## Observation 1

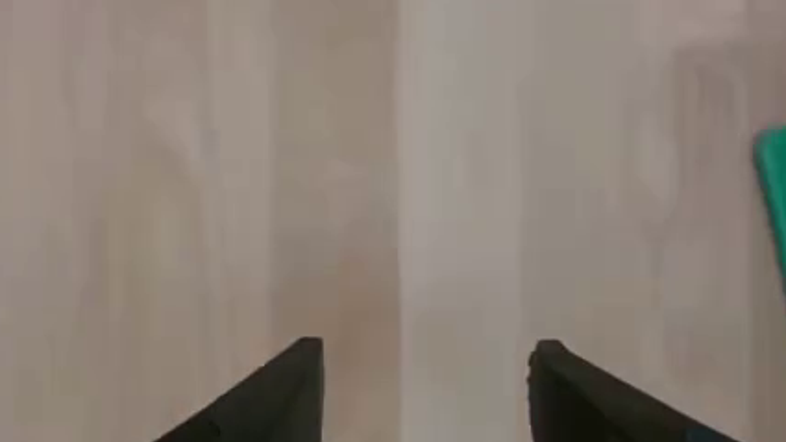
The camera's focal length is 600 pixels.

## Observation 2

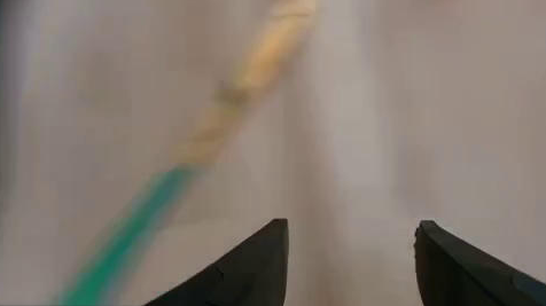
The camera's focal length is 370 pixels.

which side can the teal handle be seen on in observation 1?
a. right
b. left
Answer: a
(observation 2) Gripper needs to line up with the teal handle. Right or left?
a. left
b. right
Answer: a
